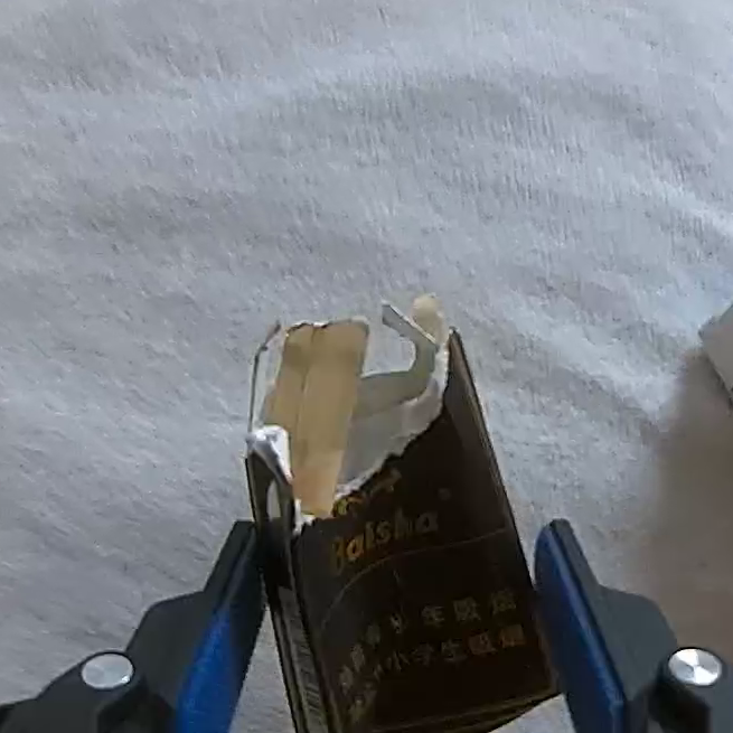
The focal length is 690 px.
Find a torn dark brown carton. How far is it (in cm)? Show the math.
Location: (398, 589)
Endpoints: (266, 567), (510, 510)
Size in the image = √((510 − 266)² + (567 − 510)²) = 251 px
Real size ≈ 4.4 cm
Depth = focal length × real size ÷ size in the image = 690 × 4.4 ÷ 251 = 12.1 cm
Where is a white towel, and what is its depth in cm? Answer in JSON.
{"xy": [213, 88], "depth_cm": 19.9}
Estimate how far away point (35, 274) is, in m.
0.168
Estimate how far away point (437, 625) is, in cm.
11.9
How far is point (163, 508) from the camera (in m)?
0.155
